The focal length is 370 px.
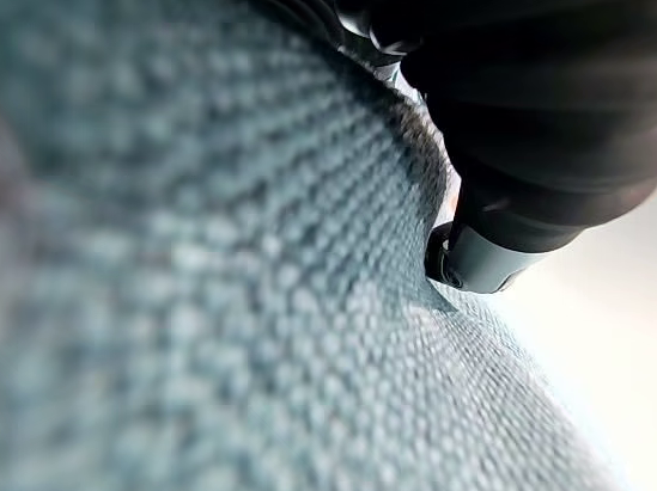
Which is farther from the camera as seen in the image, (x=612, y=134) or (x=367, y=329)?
(x=367, y=329)

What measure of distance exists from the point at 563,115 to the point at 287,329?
0.195 ft

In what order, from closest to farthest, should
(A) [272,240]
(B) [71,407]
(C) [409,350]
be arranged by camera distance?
(B) [71,407]
(A) [272,240]
(C) [409,350]

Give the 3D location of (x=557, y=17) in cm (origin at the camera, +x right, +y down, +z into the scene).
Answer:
(3.8, -3.8, 6.3)

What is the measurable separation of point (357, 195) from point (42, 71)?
0.060m

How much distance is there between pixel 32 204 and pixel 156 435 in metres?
0.033

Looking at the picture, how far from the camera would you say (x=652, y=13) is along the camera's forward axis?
0.062 meters

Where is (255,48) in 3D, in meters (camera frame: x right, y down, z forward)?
(-0.014, -0.037, 0.071)

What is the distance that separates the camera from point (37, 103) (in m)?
0.046

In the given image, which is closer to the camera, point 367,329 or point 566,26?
point 566,26

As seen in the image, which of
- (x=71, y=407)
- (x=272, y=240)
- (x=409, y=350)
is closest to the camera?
(x=71, y=407)

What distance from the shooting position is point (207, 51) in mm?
63

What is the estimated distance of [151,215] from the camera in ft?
0.181

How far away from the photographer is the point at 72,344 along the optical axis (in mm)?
47

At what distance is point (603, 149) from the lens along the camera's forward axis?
62 millimetres

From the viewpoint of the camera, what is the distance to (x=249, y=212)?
0.221ft

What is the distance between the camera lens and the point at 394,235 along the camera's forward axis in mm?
99

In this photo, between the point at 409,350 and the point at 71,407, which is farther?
the point at 409,350

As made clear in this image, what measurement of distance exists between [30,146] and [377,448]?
0.072 meters

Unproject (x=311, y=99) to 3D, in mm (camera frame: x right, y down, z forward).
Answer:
(-3, -31, 80)

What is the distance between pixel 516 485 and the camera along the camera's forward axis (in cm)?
8.1

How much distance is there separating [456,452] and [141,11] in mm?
97

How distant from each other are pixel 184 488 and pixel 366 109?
3.03 inches
